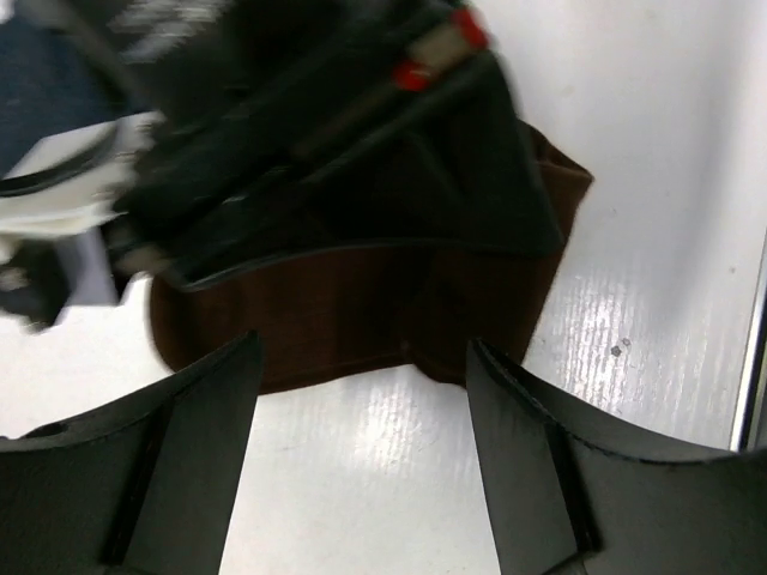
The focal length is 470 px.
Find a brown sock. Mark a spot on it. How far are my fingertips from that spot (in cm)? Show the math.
Where the fingertips would meet: at (363, 346), depth ≈ 14.9 cm
Brown sock: at (344, 312), depth ≈ 20.3 cm
Ahead = object depth - fingertip depth = 20.3 - 14.9 = 5.4 cm
Right of the fingertips ≈ -1.0 cm
Down from the fingertips ≈ -0.8 cm
Straight-line distance = √(ahead² + right² + down²) = √(5.4² + (-1.0)² + (-0.8)²) = 5.5 cm
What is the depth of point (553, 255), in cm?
16.6
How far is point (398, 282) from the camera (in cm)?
19.6
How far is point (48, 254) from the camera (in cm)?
13.6
